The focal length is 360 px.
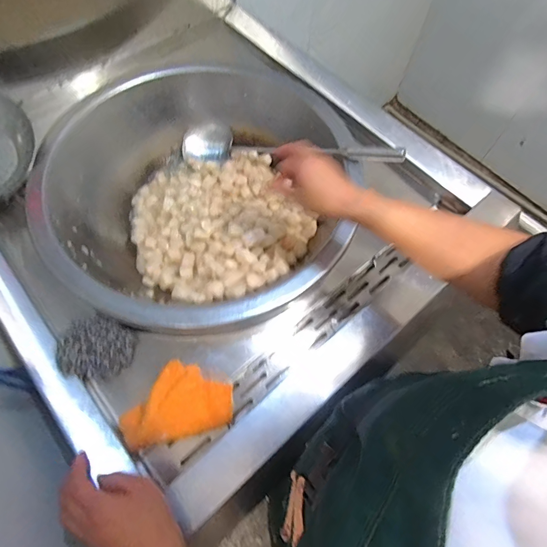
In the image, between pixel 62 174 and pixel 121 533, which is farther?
pixel 62 174

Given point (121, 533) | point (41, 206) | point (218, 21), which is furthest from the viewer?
point (218, 21)

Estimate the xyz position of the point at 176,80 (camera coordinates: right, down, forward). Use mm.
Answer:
(-208, -415, 768)

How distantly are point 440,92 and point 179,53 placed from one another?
4.874ft

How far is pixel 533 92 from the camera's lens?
1505mm

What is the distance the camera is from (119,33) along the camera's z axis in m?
0.799

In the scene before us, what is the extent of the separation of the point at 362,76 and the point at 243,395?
6.391 ft

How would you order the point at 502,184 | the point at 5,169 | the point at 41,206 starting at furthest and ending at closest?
the point at 502,184, the point at 5,169, the point at 41,206

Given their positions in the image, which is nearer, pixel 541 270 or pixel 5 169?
pixel 541 270

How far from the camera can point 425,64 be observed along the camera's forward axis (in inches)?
69.76

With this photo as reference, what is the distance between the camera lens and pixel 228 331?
22.99 inches

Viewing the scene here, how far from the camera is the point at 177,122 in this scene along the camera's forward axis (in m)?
0.803

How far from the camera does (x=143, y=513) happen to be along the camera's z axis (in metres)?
0.395

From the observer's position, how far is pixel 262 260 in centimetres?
62.4

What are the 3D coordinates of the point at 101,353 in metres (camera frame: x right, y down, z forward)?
(-0.251, 0.117, 0.523)

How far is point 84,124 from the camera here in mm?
698

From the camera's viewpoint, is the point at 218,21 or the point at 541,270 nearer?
the point at 541,270

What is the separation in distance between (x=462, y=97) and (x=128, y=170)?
1700mm

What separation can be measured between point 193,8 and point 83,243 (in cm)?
67.5

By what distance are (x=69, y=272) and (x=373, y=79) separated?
1.939 meters

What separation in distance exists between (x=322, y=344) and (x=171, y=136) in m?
0.571

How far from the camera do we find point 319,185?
45.2cm

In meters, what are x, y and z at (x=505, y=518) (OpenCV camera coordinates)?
(0.107, 0.113, 0.165)
